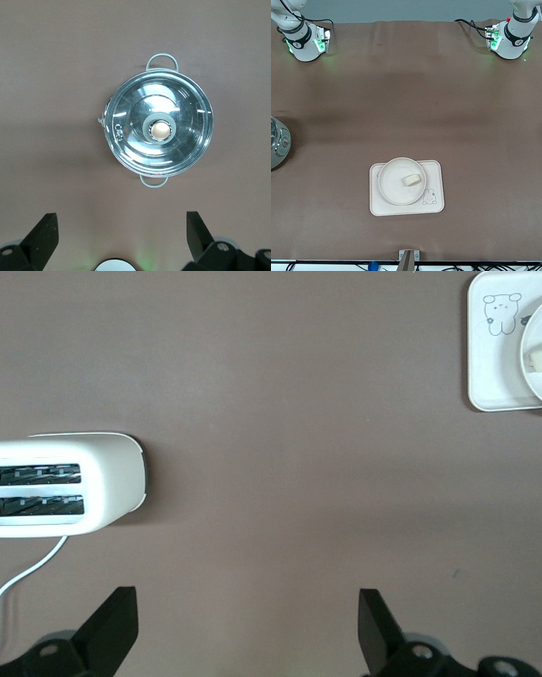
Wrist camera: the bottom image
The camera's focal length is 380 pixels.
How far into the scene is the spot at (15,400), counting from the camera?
0.627 m
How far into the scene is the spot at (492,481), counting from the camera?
0.637 m
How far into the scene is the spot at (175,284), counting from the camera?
0.596 m
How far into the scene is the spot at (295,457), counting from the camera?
0.636 m
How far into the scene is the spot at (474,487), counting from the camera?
0.639 m
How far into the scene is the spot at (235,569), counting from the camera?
0.667 m
